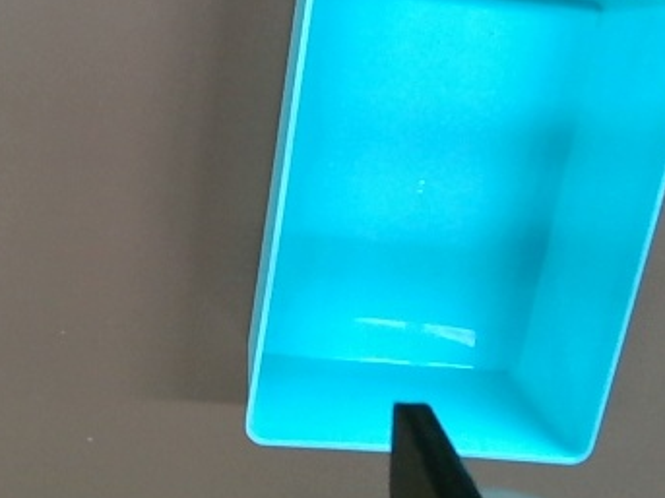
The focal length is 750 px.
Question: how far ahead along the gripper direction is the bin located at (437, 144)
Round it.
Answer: 39cm.

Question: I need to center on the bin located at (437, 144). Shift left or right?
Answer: Right.

